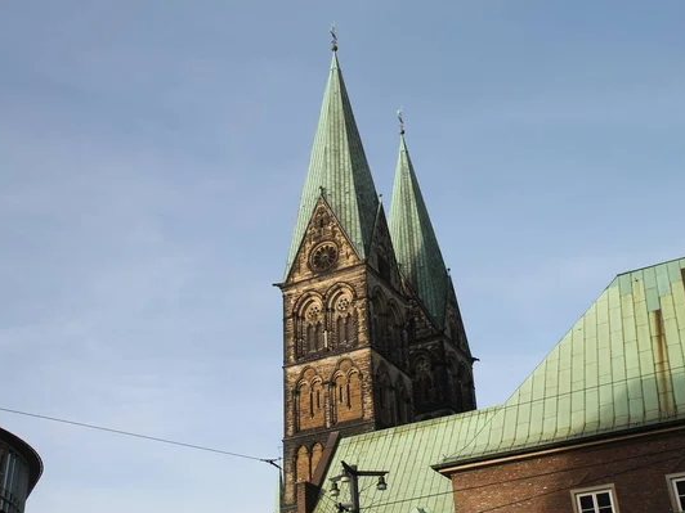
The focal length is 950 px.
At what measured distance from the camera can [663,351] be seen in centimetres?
2737

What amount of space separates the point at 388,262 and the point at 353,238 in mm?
3414

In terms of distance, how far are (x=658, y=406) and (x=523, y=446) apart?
390cm

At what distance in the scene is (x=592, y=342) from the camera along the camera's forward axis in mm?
29260

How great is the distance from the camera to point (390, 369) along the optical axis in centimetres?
5193

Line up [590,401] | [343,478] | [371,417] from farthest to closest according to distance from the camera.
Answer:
[371,417], [590,401], [343,478]

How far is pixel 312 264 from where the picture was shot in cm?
5411

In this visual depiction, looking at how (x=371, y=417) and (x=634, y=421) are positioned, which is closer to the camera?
(x=634, y=421)

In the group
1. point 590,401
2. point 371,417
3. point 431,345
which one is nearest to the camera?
point 590,401

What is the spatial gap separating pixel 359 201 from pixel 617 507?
32.3 metres

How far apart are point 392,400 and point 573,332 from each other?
2190 cm

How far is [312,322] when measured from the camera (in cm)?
5264

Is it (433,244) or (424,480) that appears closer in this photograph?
(424,480)

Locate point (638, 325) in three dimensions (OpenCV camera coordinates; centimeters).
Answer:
(893, 210, 2874)

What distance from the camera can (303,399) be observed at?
1996 inches

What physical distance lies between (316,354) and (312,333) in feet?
4.72

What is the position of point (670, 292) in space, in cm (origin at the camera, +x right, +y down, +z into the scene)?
(995, 109, 2891)

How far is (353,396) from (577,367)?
21.8 m

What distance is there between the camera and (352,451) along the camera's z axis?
4134cm

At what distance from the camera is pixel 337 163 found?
5694cm

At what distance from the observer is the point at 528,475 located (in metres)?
26.8

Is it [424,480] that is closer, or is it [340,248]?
[424,480]

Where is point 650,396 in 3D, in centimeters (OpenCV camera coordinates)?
(856, 389, 2641)
